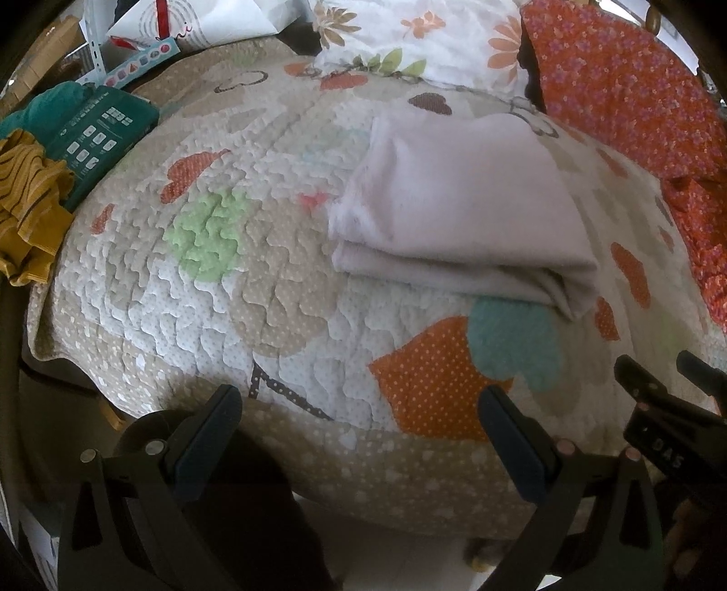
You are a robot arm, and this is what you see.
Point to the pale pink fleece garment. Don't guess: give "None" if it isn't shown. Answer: [459, 204]
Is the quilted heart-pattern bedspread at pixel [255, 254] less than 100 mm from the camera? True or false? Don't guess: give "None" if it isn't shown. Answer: False
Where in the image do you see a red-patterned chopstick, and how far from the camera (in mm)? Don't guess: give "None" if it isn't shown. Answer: None
